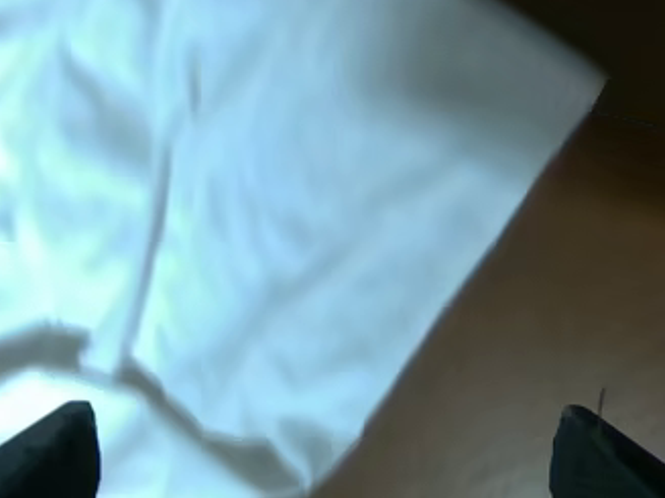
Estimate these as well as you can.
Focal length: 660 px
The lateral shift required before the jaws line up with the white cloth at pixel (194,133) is 44 millimeters left.
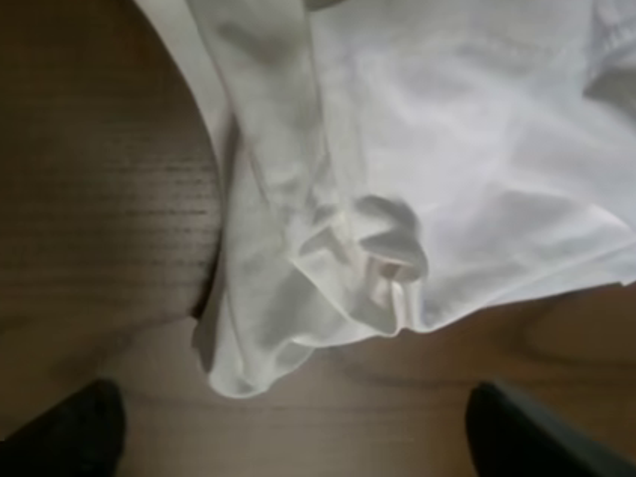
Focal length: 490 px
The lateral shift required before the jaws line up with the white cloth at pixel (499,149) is 67 millimeters right.
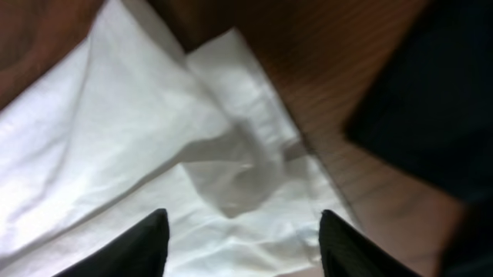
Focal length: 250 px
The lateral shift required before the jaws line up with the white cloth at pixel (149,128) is 58 millimeters left.
